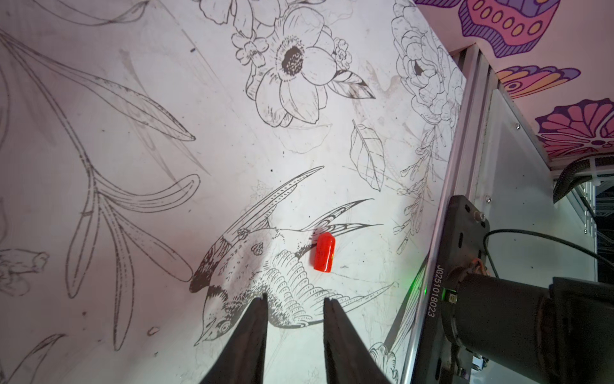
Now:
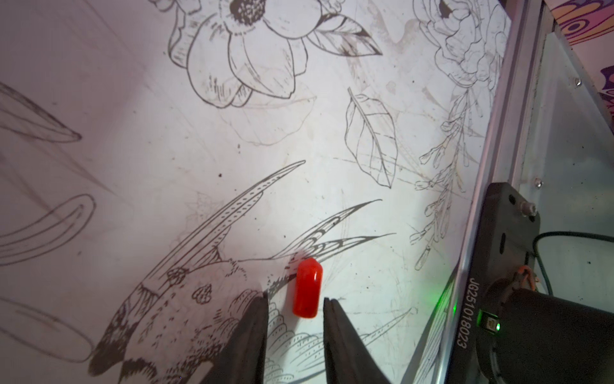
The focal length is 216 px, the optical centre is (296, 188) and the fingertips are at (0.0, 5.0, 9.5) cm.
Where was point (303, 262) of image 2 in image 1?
[320, 236]
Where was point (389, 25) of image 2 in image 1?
[380, 79]
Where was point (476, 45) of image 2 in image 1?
[440, 95]
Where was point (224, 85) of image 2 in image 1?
[276, 112]
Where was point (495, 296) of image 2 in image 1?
[454, 277]
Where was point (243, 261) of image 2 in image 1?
[283, 230]
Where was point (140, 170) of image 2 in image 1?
[226, 162]
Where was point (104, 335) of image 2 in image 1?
[199, 266]
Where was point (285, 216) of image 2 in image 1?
[310, 202]
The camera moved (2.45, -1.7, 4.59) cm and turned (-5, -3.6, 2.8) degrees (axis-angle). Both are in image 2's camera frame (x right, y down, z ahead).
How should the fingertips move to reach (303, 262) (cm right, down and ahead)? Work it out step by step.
In image 1: (320, 236)
Lens distortion: small
Without the rotation = (320, 236) rotated by (5, 3.6, -2.8) degrees = (335, 215)
Parallax in y = 215 − 262 = -47 px
Pixels from centre = 215 − 188 = 27 px
Depth = (focal length × move down − pixels from centre × move ahead) ÷ parallax = (216 × (-1.7) − 27 × 4.59) ÷ (-47) = (-367.2 − 123.93) ÷ (-47) = -491.13 ÷ (-47) = 10.4 cm
Right of the camera ≈ 0.3 cm
Down from the camera ≈ 3.4 cm
From the fingertips = (right, down, depth) − fingertips = (0.3, 3.4, 10.4) − (0.0, 5.0, 9.5) = (0.3, -1.6, 0.9) cm
Is that point where the fingertips would close? no
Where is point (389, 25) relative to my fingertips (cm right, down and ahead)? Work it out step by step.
In image 1: (380, 79)
Lens distortion: small
Without the rotation = (380, 79) rotated by (5, 3.6, -2.8) degrees = (395, 46)
Parallax in y = 46 − 25 = 21 px
Pixels from centre = 46 − 188 = -142 px
Depth = (focal length × move down − pixels from centre × move ahead) ÷ parallax = (216 × (-1.7) − (-142) × 4.59) ÷ 21 = (-367.2 − (-651.78)) ÷ 21 = 284.58 ÷ 21 = 13.6 cm
Right of the camera ≈ 5.9 cm
Down from the camera ≈ -9.6 cm
From the fingertips = (right, down, depth) − fingertips = (5.9, -9.6, 13.6) − (0.0, 5.0, 9.5) = (5.9, -14.6, 4.1) cm
Is that point where the fingertips would close? no
